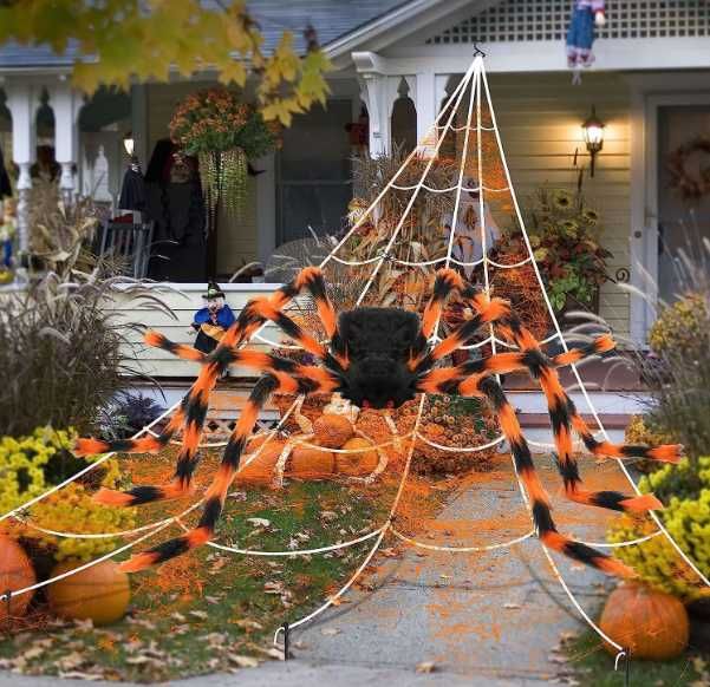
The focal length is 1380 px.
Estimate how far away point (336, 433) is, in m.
9.594
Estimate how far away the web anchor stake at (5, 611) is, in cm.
627.0
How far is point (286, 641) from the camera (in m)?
6.094
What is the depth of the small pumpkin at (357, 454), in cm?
955.5
